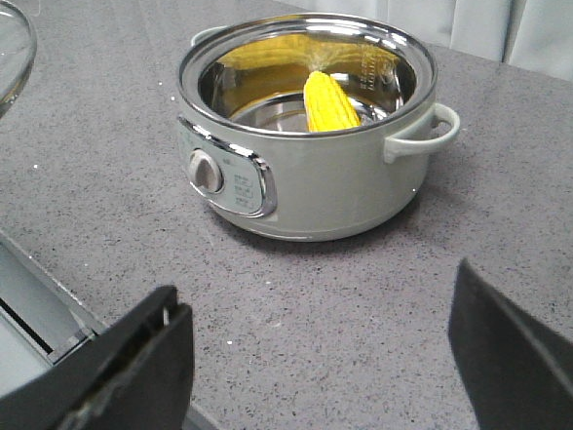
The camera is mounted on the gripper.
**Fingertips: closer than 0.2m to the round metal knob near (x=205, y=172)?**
nope

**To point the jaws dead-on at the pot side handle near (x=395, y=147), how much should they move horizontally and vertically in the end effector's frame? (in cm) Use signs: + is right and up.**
(+6.3, -3.4)

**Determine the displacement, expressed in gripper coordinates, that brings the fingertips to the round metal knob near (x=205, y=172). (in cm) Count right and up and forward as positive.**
(-9.2, -6.1, +28.3)

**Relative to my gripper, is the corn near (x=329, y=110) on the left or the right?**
right

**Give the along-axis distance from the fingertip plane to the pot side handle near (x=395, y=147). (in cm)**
26.4

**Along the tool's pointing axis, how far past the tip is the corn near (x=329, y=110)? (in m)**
0.353

